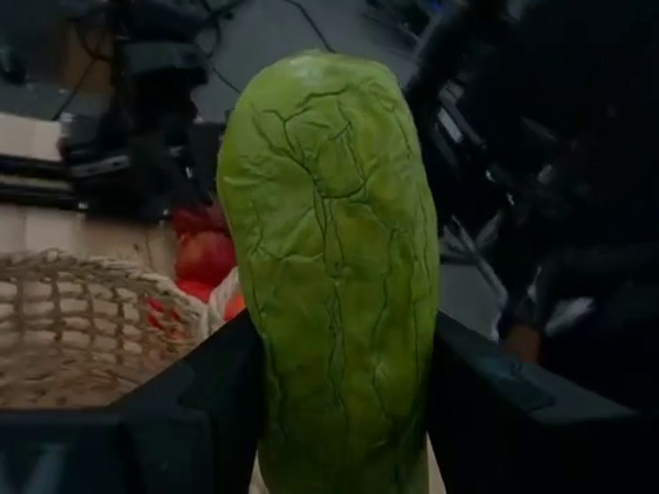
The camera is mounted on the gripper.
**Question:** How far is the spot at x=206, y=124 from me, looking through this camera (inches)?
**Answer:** about 14.9 in

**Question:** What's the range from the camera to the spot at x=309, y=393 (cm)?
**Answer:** about 8.5 cm

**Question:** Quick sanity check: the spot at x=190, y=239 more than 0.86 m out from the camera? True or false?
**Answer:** false

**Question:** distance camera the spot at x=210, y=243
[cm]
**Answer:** about 41.4 cm

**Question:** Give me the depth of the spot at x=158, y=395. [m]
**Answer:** about 0.061 m

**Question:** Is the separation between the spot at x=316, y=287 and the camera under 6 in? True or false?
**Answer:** true

